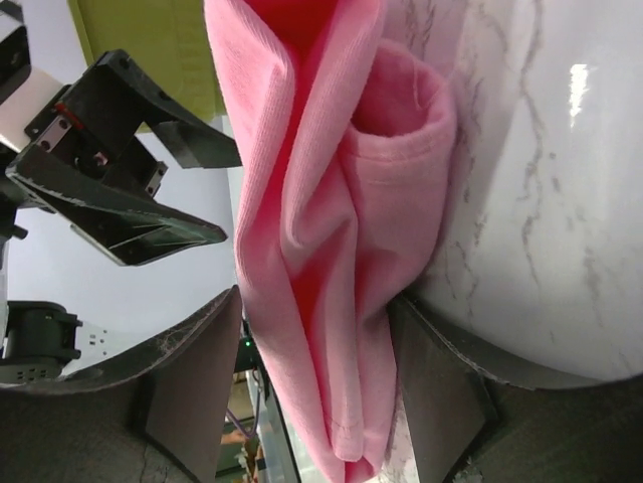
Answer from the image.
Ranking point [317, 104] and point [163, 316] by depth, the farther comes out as point [163, 316].
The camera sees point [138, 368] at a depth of 0.08 m.
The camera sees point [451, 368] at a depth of 0.08 m.
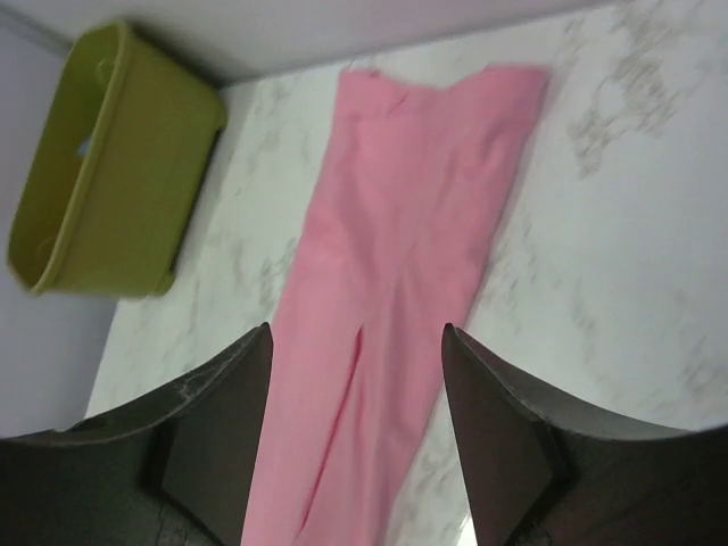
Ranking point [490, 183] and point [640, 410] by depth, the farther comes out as point [490, 183].
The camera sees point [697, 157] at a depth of 0.28 m.
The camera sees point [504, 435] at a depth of 0.09 m.
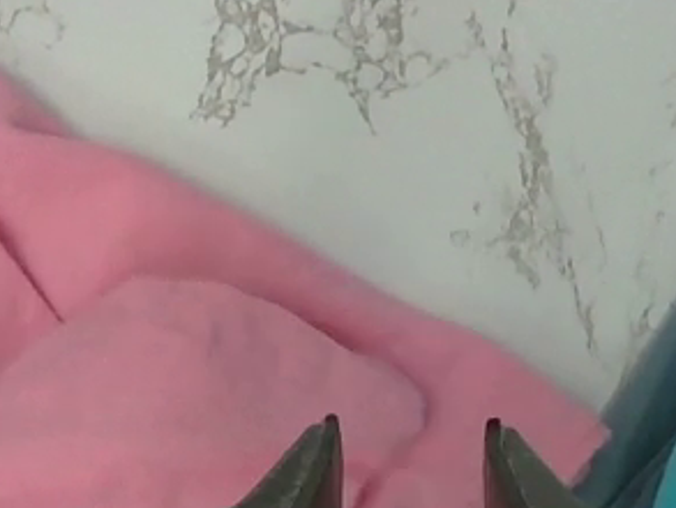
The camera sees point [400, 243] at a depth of 0.29 m.
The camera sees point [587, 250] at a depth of 0.30 m.
